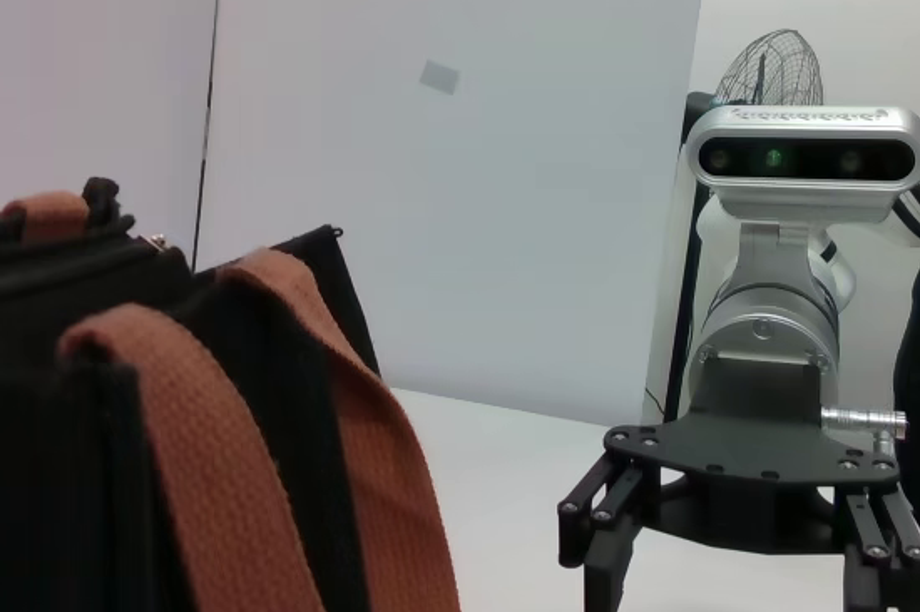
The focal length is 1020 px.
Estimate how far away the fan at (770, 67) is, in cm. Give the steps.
Real span ≈ 18.4 cm
Edge pixels: (730, 67), (818, 67)
Span in the image = 818 − 730 = 88 px
Depth = focal length × real span ÷ span in the image = 1020 × 18.4 ÷ 88 = 213.3 cm
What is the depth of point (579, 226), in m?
0.825
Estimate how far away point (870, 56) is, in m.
2.149
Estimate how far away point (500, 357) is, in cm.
85.4
